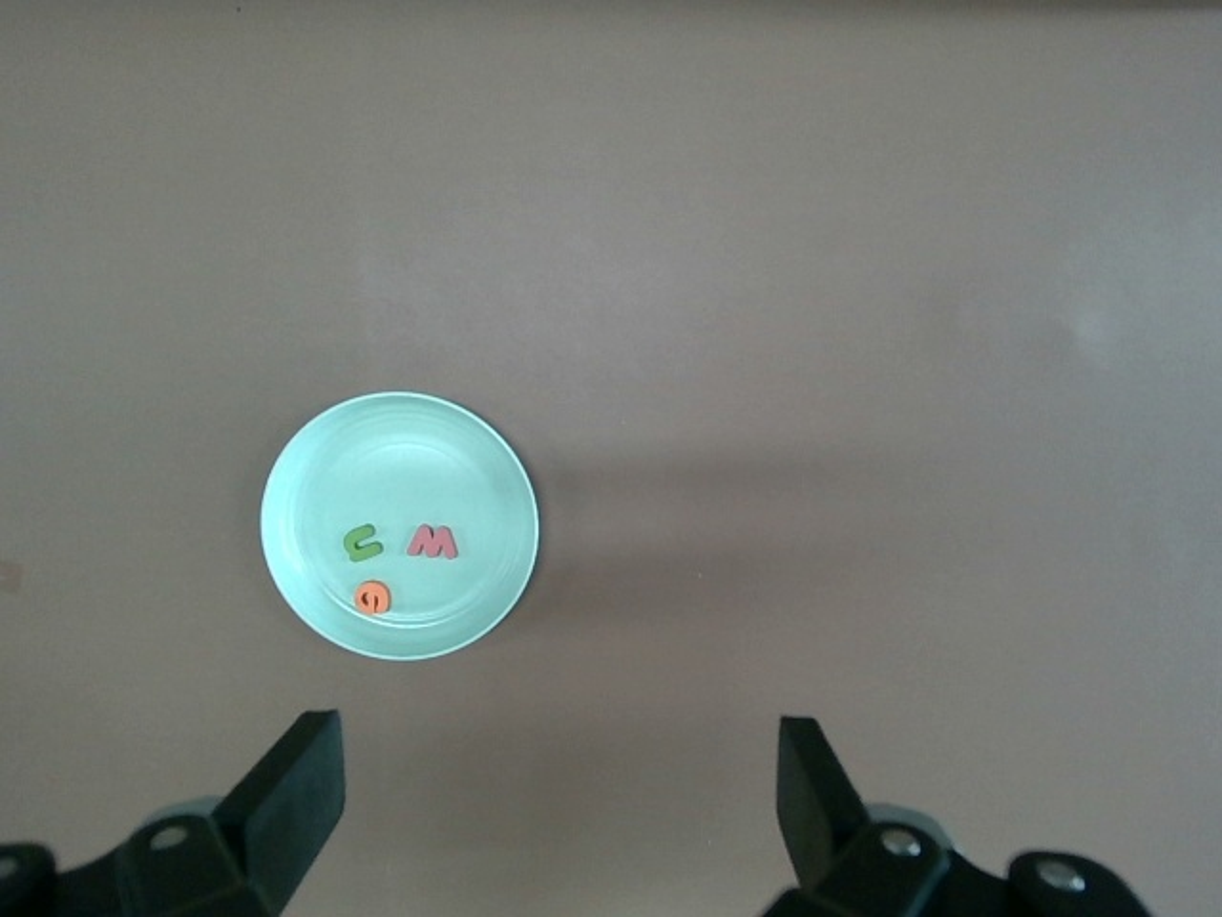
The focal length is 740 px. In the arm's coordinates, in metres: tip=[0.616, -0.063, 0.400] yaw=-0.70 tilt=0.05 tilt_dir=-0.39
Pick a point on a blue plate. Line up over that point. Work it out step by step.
Blue plate: at (401, 514)
Spot straight below the gripper: (571, 488)
Error right in the picture ≈ -0.127 m
Error up in the picture ≈ -0.018 m
Picture right, in the arm's axes = (cos(yaw), sin(yaw)) = (cos(-0.70), sin(-0.70)) = (0.765, -0.644)
Picture up, in the arm's axes = (-sin(yaw), cos(yaw)) = (0.644, 0.765)
Move = error right × picture right + error up × picture up = -0.127 × (0.765, -0.644) + (-0.018) × (0.644, 0.765) = (-0.109, 0.068) m
New position = tip + move = (0.616, -0.063) + (-0.109, 0.068) = (0.507, 0.005) m
Length of the move = √((-0.109)² + 0.068²) = 0.128 m
Lined up before the move (within 0.02 m)? 0.128 ≥ 0.02, so no
